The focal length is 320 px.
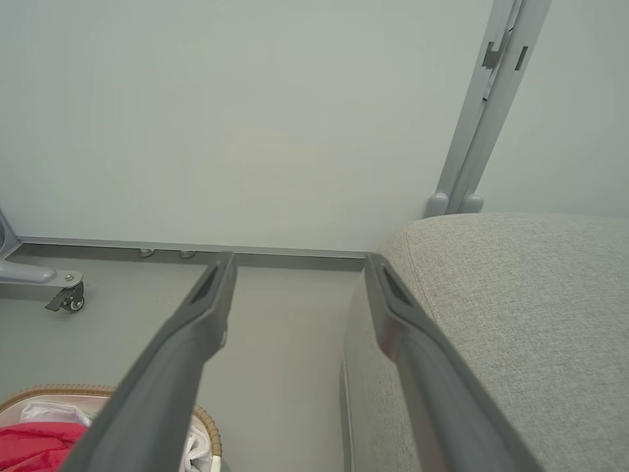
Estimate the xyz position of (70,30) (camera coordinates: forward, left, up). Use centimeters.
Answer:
(45.8, 38.4, 32.6)

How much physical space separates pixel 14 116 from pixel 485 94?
84.2 cm

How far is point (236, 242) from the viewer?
28.24 inches

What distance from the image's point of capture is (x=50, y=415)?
1.191 feet

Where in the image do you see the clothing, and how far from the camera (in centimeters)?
[16,449], 31.5 centimeters

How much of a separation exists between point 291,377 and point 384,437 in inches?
12.73

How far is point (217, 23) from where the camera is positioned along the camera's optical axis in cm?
47.1

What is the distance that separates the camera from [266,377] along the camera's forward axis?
55.6cm

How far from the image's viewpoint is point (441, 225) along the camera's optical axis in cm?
37.8

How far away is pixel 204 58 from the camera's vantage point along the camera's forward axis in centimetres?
49.8

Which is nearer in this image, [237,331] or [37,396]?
[37,396]

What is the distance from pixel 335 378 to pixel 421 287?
33.5 cm

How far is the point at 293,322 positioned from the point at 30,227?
2.111 feet

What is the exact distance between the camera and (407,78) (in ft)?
1.749

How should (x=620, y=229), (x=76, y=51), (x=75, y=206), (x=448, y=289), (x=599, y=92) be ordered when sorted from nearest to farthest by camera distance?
(x=448, y=289), (x=620, y=229), (x=76, y=51), (x=599, y=92), (x=75, y=206)

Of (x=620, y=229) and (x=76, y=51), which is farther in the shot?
(x=76, y=51)

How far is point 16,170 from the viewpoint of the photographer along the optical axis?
59.0cm

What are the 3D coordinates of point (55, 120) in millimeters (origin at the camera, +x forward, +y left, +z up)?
(539, 476, 212)
